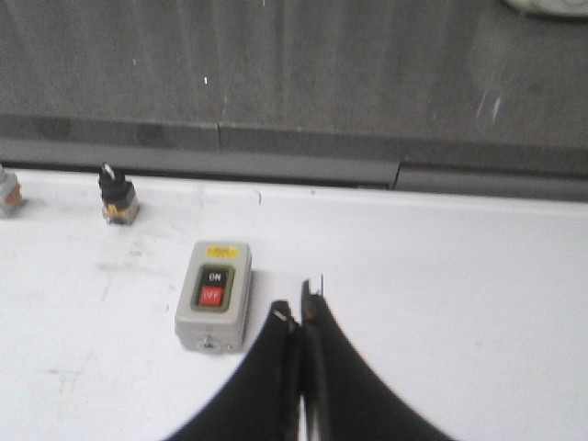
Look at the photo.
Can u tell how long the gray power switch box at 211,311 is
About 102mm
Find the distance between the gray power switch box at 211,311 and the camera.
About 389mm
